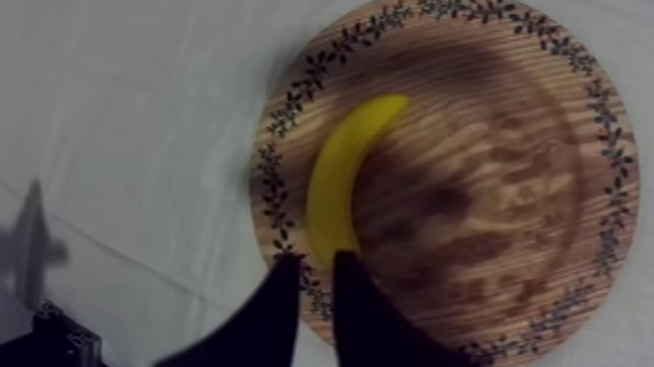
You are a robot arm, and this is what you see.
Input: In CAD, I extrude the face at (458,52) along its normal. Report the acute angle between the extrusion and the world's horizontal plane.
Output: 84 degrees
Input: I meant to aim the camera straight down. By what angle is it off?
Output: 16 degrees
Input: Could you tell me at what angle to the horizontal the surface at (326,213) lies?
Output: 15 degrees
